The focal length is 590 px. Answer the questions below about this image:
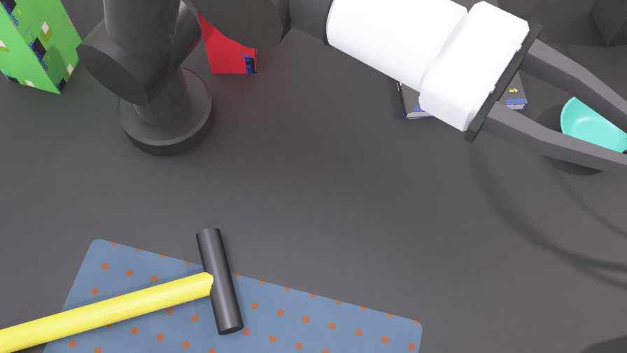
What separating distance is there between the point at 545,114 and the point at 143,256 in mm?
512

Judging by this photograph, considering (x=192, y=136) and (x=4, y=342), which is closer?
(x=4, y=342)

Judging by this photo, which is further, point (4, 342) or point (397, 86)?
point (397, 86)

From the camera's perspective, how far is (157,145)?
675 millimetres

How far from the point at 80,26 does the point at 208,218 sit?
1.090ft

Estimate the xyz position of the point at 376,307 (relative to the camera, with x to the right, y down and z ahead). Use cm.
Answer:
(6.8, 14.0, 63.1)

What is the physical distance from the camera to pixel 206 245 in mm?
630

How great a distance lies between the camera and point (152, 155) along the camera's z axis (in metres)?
0.704

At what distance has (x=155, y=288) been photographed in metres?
0.611

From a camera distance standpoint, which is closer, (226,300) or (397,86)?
(226,300)

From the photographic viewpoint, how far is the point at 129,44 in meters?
0.534

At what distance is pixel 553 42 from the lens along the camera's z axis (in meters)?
0.786

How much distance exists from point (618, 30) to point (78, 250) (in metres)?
0.709

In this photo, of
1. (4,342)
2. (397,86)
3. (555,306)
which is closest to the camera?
(4,342)

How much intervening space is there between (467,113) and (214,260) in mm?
354

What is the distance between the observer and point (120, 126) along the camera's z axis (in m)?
0.720

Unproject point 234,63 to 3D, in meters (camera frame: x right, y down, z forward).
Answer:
(-0.098, -0.141, 0.736)

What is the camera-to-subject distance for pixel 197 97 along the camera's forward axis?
0.699 m

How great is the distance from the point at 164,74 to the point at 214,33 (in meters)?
0.126

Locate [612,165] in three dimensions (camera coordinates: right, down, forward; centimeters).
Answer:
(17.7, -0.6, 34.9)

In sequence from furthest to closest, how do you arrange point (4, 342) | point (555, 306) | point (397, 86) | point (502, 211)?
point (397, 86), point (502, 211), point (555, 306), point (4, 342)

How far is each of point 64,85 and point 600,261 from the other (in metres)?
0.671

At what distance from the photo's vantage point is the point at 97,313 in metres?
0.598
